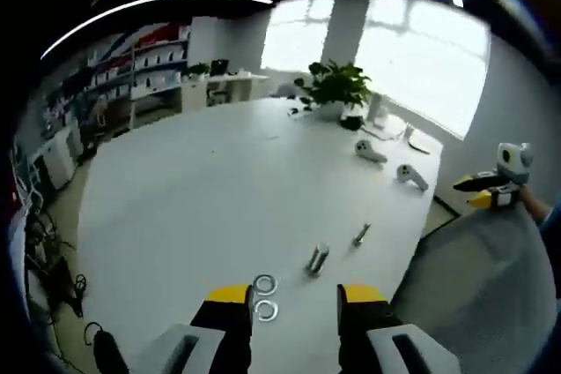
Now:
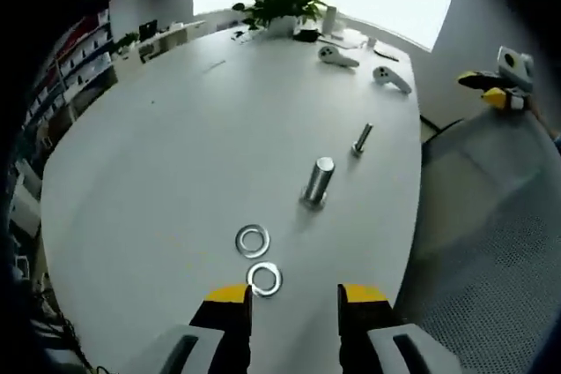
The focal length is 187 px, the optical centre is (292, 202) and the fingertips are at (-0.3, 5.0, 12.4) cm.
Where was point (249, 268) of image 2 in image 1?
[257, 301]
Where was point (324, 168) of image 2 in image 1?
[322, 250]
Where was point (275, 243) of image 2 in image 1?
[280, 290]
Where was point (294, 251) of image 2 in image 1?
[293, 299]
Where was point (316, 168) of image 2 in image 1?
[316, 250]
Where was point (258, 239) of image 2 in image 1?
[269, 284]
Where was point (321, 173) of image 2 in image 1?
[319, 253]
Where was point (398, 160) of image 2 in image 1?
[391, 251]
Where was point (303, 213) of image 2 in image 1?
[304, 277]
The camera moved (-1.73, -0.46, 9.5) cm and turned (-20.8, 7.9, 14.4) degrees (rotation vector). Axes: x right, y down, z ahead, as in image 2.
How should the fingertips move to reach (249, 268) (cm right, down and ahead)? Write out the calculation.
Match in image 1: (257, 301)
Lens distortion: too large to triangulate
Depth ~ 17.7 cm
Right of the camera ~ -4.3 cm
Down from the camera ~ 6.6 cm
From the fingertips = (right, down, depth) - fingertips = (-4.3, 6.6, 17.7) - (-0.3, 5.0, 12.4) = (-4.0, 1.6, 5.3) cm
Between the fingers? no
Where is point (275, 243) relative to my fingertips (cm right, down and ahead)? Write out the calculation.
Match in image 1: (280, 290)
Lens distortion: too large to triangulate
Depth ~ 19.4 cm
Right of the camera = (x - centre x) * depth / focal length = (275 - 292) * 19.4 / 187 = -1.8 cm
Down from the camera = (y - centre y) * depth / focal length = (243 - 202) * 19.4 / 187 = 4.3 cm
From the fingertips = (right, down, depth) - fingertips = (-1.8, 4.3, 19.4) - (-0.3, 5.0, 12.4) = (-1.5, -0.7, 7.0) cm
Between the fingers? no
